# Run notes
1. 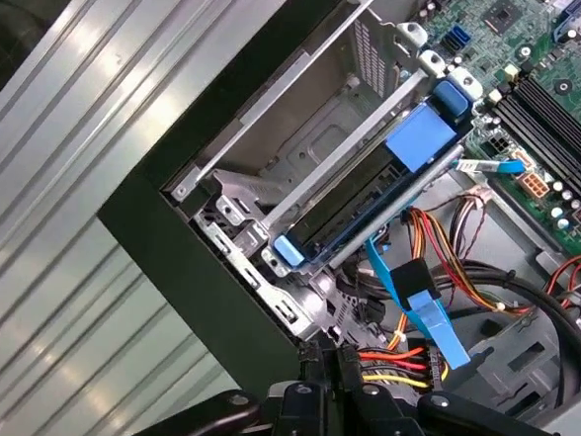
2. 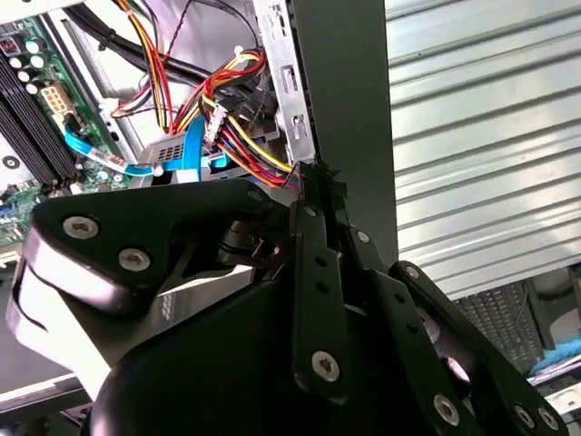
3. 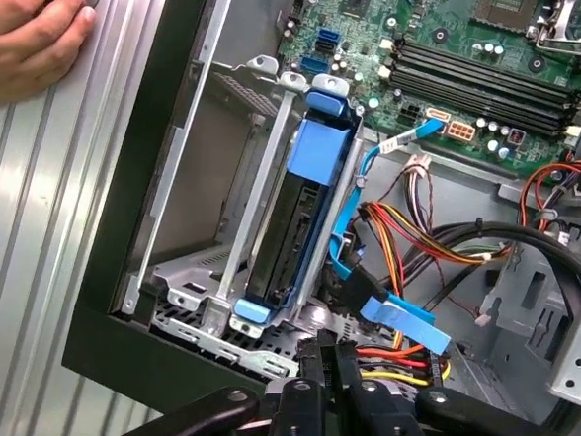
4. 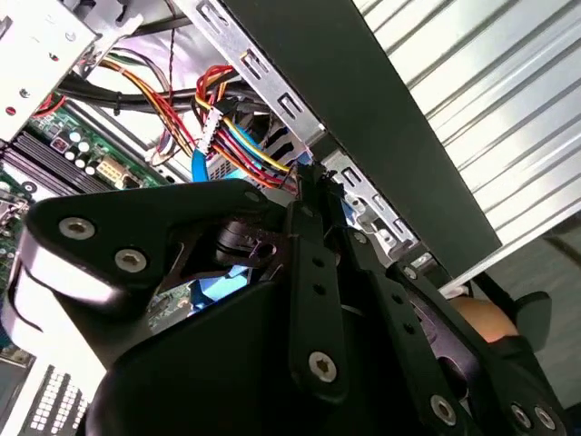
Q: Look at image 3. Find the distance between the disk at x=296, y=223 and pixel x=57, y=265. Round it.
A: 32 centimeters
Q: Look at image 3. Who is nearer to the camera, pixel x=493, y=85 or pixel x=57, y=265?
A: pixel x=493, y=85
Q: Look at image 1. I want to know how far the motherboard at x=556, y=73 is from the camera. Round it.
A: 29 centimeters
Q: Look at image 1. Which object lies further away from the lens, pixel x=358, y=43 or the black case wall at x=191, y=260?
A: pixel x=358, y=43
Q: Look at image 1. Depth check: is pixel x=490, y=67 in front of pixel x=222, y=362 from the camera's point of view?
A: no
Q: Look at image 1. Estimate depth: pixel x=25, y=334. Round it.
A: 43 centimeters
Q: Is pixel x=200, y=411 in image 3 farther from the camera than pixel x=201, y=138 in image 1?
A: no
